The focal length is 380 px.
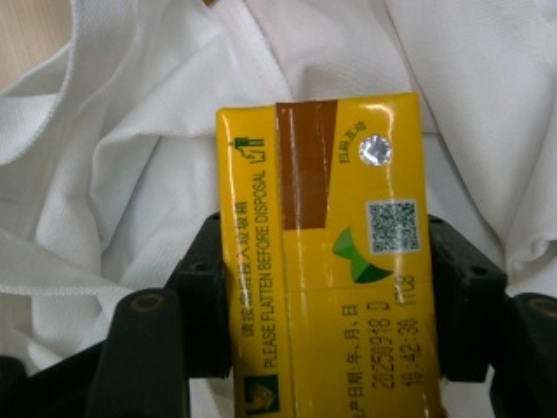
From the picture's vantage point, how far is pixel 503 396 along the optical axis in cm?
6.4

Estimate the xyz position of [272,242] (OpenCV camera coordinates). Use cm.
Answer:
(-0.1, 0.7, 7.5)

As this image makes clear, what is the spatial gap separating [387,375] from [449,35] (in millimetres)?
148

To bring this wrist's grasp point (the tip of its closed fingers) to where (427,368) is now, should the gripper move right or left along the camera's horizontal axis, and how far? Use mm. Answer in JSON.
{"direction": "right", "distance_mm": 19}

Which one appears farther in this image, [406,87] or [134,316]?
[406,87]

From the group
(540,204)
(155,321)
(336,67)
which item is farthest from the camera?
(336,67)

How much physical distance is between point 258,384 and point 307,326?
0.01m

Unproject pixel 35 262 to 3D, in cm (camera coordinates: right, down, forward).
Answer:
(-8.5, 1.9, 13.3)

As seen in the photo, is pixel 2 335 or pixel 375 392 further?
pixel 2 335

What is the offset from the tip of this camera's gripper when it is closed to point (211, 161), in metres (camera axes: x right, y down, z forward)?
(-0.038, -0.028, 0.045)

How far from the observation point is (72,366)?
0.06 meters

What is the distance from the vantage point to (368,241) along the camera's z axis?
0.244ft

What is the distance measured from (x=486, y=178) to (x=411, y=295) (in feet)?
0.39

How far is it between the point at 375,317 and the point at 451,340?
0.01 metres

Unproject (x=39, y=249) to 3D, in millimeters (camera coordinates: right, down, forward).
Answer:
(-87, 15, 137)

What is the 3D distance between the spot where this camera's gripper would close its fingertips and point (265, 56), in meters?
0.08

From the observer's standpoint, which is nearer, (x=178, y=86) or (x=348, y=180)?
(x=348, y=180)

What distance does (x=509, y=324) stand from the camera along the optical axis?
0.215ft

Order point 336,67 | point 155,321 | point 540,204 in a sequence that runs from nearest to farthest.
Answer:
point 155,321 → point 540,204 → point 336,67

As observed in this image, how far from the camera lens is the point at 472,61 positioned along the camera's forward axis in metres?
0.16

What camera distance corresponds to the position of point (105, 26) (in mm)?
119

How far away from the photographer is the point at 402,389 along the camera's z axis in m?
0.07

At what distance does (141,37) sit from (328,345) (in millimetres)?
126

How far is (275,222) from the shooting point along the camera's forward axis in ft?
0.25

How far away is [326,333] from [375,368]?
12 mm

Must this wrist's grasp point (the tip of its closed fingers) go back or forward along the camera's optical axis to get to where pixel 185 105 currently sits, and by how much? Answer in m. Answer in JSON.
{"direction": "forward", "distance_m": 0.034}

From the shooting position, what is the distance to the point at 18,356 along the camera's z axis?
140 millimetres
